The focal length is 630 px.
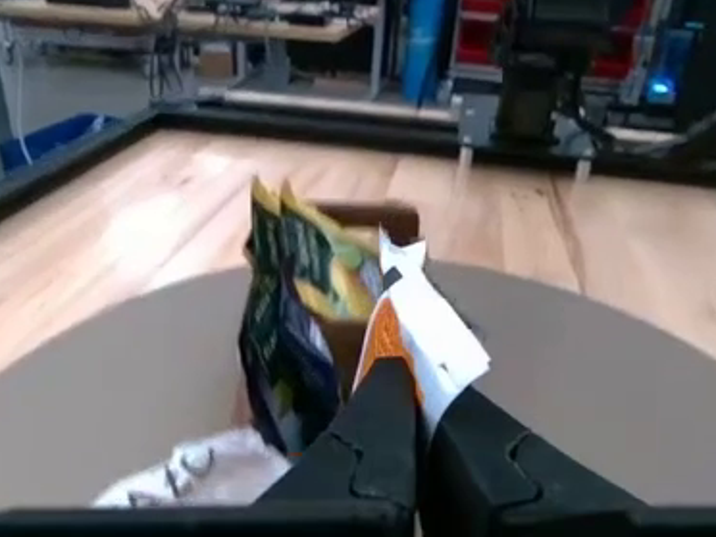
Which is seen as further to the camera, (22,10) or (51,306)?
(22,10)

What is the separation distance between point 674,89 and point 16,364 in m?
4.121

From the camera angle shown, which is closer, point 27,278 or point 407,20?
point 27,278

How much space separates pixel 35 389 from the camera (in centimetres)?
27.2

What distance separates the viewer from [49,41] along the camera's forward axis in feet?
13.733

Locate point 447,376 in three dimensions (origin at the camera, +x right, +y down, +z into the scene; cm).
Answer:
(1.3, 1.6, 9.0)

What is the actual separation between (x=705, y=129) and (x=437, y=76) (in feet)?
11.065

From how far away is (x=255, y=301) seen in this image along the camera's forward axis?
19.7 centimetres

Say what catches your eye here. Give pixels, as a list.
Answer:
- yellow-green packet [301,268]

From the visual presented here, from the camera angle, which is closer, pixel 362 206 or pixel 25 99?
pixel 362 206

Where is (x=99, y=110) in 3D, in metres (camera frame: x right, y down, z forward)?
(-1.308, -0.796, 3.143)

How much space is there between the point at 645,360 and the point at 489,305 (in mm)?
87

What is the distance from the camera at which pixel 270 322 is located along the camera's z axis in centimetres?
19.7

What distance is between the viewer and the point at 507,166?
1.934 feet

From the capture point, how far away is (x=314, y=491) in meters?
0.061

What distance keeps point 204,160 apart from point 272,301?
38.3cm

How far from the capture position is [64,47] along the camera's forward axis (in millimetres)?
4223

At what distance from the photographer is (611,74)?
3928 mm
